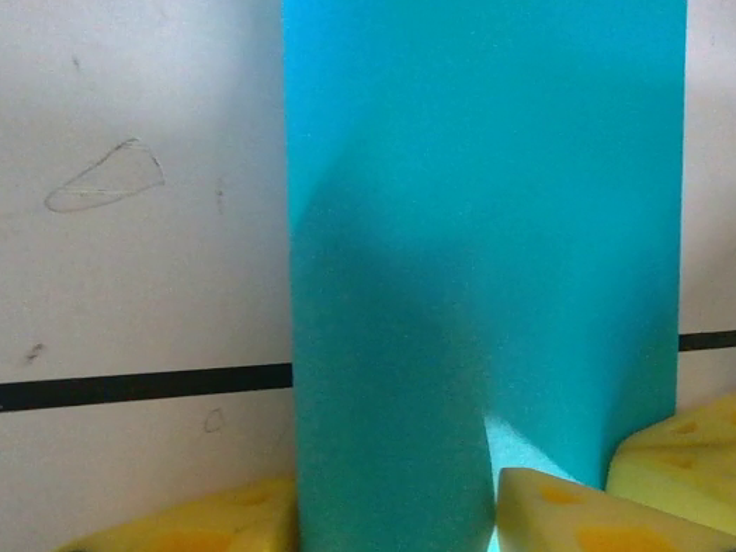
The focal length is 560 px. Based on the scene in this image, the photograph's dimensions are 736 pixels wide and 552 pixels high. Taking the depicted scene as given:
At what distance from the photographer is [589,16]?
0.098m

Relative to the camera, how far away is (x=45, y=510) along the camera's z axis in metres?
0.078

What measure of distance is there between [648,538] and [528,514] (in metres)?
0.015

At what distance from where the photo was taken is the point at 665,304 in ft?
0.369

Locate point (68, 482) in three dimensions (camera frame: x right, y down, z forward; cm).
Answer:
(-4.2, 2.9, 7.9)

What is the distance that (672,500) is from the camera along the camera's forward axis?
93 mm

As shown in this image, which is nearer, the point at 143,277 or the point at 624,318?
the point at 143,277

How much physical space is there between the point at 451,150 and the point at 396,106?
1.1 centimetres

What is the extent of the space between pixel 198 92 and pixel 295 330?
3.7cm

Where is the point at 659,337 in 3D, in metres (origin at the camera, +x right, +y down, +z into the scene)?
(0.061, 0.013, 0.112)

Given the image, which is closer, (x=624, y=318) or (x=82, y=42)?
(x=82, y=42)

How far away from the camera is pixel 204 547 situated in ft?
0.237

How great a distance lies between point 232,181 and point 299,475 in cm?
4.4

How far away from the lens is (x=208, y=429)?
85mm

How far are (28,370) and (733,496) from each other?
10.7cm

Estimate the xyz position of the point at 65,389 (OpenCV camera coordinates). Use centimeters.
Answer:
(-4.2, 1.6, 7.8)

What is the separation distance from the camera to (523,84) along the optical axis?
3.62 inches

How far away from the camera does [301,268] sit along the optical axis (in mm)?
77

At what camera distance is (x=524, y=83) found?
9.2 cm

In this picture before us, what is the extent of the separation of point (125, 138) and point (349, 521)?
63 millimetres

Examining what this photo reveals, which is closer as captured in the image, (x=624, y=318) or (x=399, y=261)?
(x=399, y=261)
